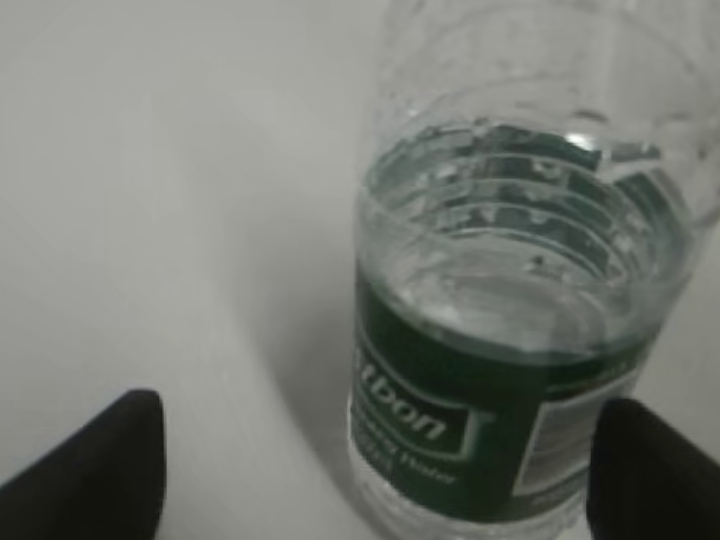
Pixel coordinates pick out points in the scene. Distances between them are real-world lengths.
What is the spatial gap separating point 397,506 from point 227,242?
0.116 m

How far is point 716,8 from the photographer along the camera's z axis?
1.200 ft

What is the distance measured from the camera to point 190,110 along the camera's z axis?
11.46 inches

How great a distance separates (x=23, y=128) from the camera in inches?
11.00

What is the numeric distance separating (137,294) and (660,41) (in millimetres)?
262

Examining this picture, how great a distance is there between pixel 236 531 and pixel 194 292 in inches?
3.01

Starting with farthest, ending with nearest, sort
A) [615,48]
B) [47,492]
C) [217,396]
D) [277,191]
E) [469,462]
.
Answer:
[615,48] → [277,191] → [217,396] → [469,462] → [47,492]

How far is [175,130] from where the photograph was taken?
0.926ft

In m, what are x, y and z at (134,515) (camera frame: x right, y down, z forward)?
(-0.032, 0.035, 0.108)

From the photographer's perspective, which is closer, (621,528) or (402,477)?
(621,528)

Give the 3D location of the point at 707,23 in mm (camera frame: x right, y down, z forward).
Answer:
(168, -120, 354)

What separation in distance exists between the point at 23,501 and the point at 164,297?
0.141m

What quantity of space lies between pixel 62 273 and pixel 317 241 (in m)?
0.079

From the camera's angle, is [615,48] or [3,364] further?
[615,48]

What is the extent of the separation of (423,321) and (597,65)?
24.8 cm

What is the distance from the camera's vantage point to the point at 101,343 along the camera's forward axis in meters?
0.211

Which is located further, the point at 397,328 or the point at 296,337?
the point at 296,337

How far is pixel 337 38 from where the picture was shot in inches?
13.18

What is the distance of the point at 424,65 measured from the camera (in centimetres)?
32.1

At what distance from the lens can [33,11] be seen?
34.1 cm

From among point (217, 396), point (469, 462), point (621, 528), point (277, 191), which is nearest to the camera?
point (621, 528)

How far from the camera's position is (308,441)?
7.54 inches

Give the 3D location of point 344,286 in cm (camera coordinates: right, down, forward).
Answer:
(-0.5, 0.5, 22.9)
